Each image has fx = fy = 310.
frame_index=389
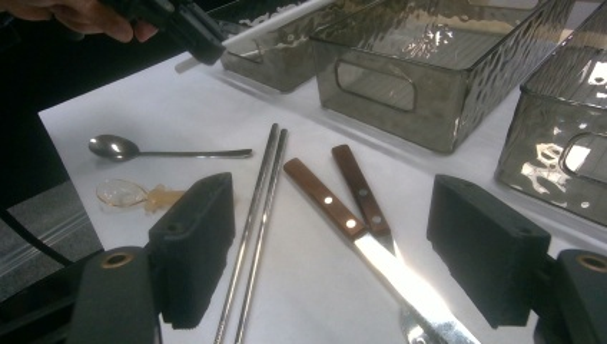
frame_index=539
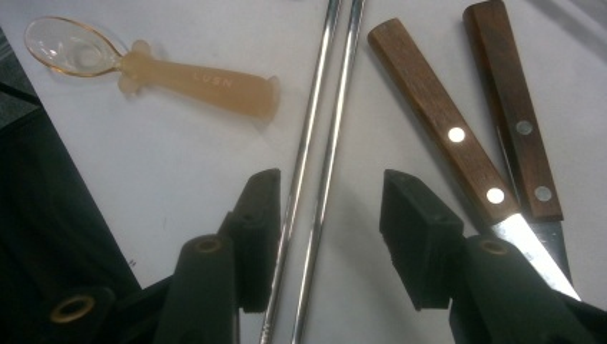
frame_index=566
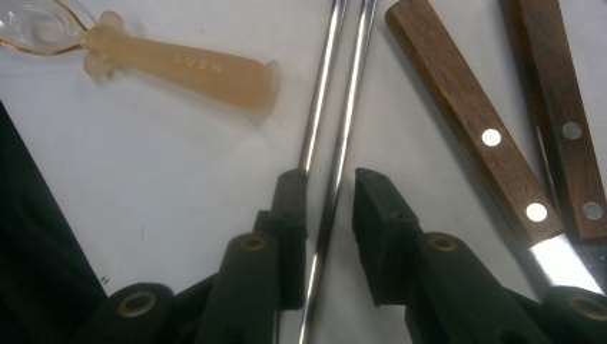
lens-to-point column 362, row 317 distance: 0.108 m
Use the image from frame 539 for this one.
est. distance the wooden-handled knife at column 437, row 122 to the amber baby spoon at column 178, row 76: 0.115 m
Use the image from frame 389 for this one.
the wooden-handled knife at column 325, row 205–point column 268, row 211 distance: 0.047 m
